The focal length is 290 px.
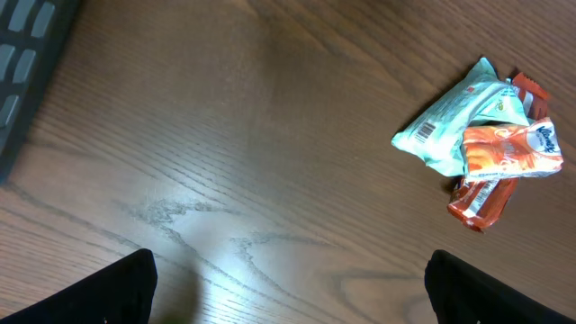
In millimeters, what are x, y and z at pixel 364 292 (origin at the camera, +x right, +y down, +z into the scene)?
(86, 151, 337)

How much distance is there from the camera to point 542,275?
14.34 inches

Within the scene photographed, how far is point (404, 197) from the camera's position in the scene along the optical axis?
1.056ft

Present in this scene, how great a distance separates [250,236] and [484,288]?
0.853 feet

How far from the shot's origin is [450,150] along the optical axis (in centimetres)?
27.4

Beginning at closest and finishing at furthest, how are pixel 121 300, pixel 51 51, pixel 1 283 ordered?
1. pixel 121 300
2. pixel 51 51
3. pixel 1 283

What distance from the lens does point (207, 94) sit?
27.8 cm

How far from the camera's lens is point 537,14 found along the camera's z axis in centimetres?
30.4

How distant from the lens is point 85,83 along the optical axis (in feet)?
0.863

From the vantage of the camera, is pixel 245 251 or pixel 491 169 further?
pixel 245 251

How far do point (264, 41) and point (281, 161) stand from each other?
116 millimetres

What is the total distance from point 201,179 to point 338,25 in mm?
202

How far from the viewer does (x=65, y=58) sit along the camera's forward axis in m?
0.258

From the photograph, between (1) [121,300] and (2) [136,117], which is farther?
(2) [136,117]

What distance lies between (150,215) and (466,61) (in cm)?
36.2

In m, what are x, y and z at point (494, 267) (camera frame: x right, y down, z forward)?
(0.249, 0.128, 0.353)

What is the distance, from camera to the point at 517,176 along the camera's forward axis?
0.264m

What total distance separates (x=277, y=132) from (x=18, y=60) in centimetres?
21.0

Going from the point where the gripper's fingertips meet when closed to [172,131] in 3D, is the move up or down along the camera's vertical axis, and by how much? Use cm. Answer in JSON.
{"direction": "up", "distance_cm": 6.3}

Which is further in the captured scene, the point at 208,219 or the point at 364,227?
the point at 364,227

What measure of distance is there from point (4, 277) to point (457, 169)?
456 mm

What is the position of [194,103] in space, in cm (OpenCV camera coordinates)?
(-9.1, -5.6, 27.8)

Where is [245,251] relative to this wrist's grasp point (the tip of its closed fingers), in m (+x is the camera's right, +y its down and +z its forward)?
(-0.047, 0.061, 0.215)

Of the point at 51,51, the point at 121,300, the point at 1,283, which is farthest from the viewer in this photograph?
the point at 1,283

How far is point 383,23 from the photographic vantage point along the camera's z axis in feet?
0.939

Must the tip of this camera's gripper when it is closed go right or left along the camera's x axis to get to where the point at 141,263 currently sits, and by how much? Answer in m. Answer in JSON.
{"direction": "left", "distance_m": 0.044}

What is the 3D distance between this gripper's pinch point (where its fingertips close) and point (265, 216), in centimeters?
21.4
